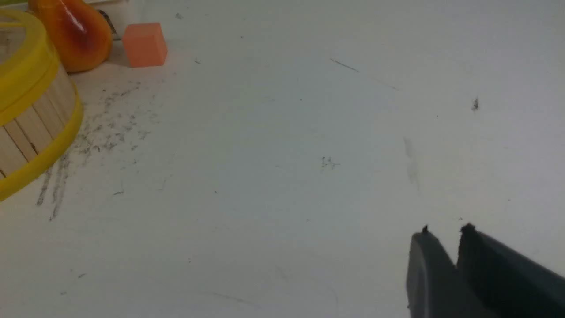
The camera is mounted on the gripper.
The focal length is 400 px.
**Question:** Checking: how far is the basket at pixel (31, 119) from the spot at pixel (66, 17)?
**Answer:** About 14.7 cm.

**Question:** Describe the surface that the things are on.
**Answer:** A scuffed, pale grey-white tabletop

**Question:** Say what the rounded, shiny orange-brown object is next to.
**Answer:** It is next to a small block near the top left of the photo.

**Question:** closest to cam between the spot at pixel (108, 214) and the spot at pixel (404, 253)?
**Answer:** The nearer one is the spot at pixel (404, 253).

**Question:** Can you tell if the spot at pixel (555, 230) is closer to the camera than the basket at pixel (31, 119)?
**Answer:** Yes

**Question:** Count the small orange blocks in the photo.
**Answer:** There is one small orange block.

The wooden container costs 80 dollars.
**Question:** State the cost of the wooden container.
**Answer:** The wooden container costs 80 dollars.

